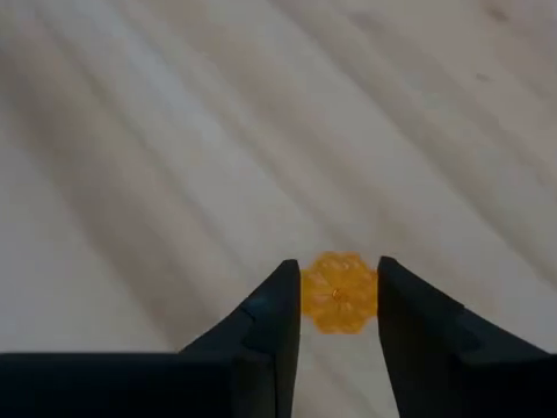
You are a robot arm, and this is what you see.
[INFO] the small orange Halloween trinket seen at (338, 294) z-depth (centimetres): 10.4
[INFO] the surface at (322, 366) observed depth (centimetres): 16.5
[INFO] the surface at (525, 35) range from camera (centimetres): 16.0
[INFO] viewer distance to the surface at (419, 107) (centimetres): 16.6
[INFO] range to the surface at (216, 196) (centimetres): 18.2
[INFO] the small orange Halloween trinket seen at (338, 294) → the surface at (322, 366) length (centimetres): 7.6
